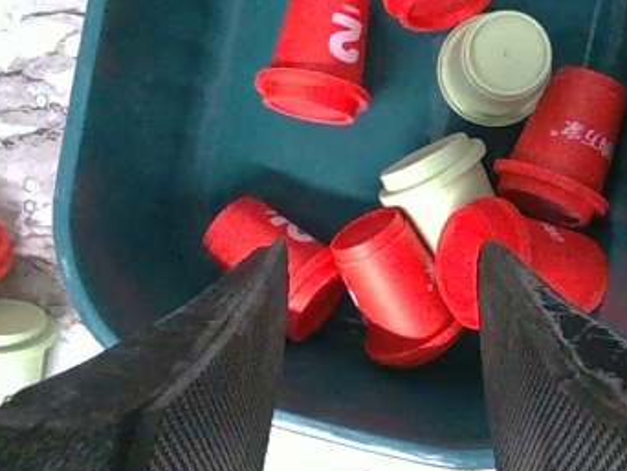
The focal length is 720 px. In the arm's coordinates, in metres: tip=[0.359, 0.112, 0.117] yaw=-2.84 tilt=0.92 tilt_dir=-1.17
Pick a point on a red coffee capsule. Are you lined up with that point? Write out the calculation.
Red coffee capsule: pixel (312, 77)
Where the gripper would land, going straight down: (403, 247)
Offset right in the image ≈ -0.027 m
Offset up in the image ≈ 0.050 m
Image right, in the arm's axes = (cos(yaw), sin(yaw)) = (cos(-2.84), sin(-2.84)) = (-0.955, -0.297)
Image up, in the arm's axes = (-sin(yaw), cos(yaw)) = (0.297, -0.955)
Move = offset right × image right + offset up × image up = -0.027 × (-0.955, -0.297) + 0.050 × (0.297, -0.955) = (0.041, -0.040) m
New position = tip + move = (0.359, 0.112) + (0.041, -0.040) = (0.400, 0.072) m
Length of the move = √(0.041² + (-0.040)²) = 0.057 m
Lined up (within 0.02 m)? 0.057 ≥ 0.02, so no
